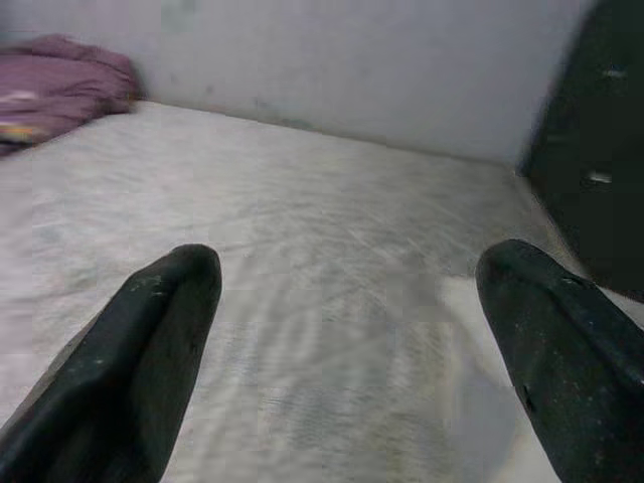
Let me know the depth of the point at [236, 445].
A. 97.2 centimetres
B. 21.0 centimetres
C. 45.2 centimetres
C
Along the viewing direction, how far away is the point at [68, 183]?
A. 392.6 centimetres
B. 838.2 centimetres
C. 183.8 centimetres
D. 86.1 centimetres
D
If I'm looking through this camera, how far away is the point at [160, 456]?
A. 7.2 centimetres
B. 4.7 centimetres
A
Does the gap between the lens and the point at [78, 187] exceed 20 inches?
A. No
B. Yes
B
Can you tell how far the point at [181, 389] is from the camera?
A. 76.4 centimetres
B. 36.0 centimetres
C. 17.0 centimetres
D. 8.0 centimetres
D
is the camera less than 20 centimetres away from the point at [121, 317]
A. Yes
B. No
A
